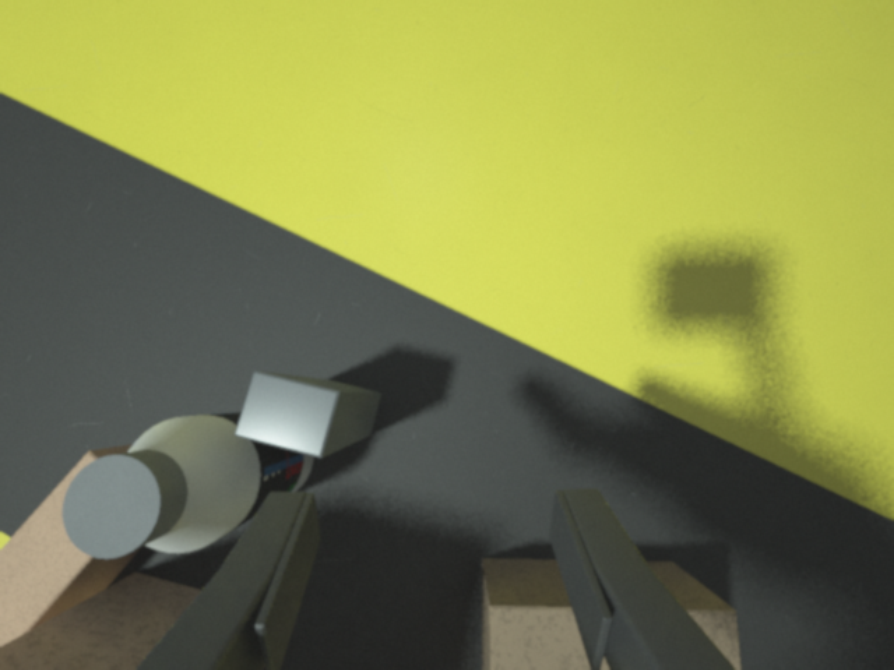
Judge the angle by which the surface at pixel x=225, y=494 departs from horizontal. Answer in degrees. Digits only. 60
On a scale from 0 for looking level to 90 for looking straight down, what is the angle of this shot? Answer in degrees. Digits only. 82
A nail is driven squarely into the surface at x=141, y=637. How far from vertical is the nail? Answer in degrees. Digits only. 90
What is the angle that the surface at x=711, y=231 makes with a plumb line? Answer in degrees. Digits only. 90
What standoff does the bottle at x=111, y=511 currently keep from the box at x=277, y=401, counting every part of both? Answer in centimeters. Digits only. 0.6
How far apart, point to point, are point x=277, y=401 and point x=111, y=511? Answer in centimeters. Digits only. 5.5
